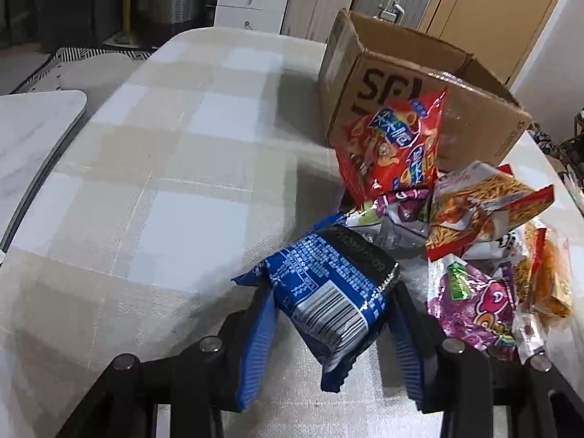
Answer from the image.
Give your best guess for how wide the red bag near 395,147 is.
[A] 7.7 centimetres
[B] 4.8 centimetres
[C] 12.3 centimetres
[A]
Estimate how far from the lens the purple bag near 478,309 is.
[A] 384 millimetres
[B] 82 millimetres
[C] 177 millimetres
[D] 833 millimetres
[C]
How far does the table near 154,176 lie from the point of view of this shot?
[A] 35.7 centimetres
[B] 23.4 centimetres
[B]
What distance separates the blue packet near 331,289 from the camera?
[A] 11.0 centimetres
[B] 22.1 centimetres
[A]
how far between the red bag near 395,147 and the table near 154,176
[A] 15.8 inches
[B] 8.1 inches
[B]
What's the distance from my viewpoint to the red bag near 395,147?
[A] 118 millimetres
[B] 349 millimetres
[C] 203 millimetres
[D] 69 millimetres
[C]
